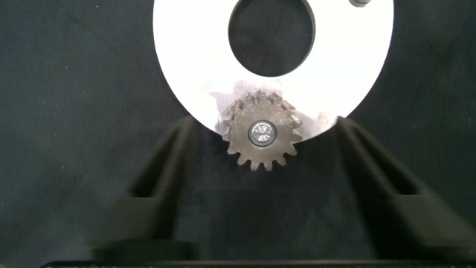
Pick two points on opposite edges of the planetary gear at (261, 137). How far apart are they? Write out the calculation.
Physical size ≈ 3.6 cm
Endpoints: (260, 163), (264, 92)
Apparent size = √((264 − 260)² + (163 − 92)²) = 71 px
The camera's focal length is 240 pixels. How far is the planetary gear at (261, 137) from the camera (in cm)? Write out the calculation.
Distance from the camera = focal length × physical size ÷ apparent size = 240 × 3.6 ÷ 71 = 12.2 cm
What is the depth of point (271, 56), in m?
0.148
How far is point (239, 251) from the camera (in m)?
0.189
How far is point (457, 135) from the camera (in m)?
0.160
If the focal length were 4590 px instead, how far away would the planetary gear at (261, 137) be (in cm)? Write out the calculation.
Distance from the camera = focal length × physical size ÷ apparent size = 4590 × 3.6 ÷ 71 = 232.7 cm
